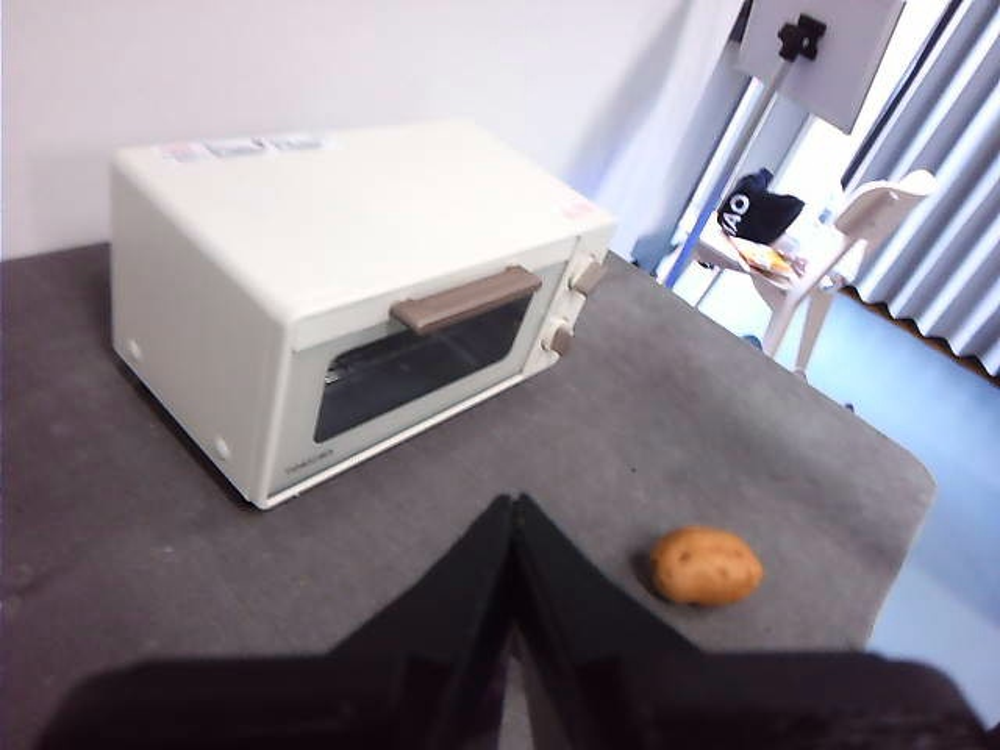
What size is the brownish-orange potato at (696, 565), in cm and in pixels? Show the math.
Actual span ≈ 9.0 cm
Edges: (653, 565), (761, 565)
Span in pixels = 761 - 653 = 108 px
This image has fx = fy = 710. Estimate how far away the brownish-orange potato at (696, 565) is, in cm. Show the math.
Distance from the camera = focal length · actual span / span in pixels = 710 · 9.0 / 108 = 59.2 cm
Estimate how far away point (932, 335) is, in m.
3.188
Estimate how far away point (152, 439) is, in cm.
56.3
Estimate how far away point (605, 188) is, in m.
1.508
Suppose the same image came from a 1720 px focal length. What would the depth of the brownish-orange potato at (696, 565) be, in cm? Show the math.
Distance from the camera = focal length · actual span / span in pixels = 1720 · 9.0 / 108 = 143.3 cm
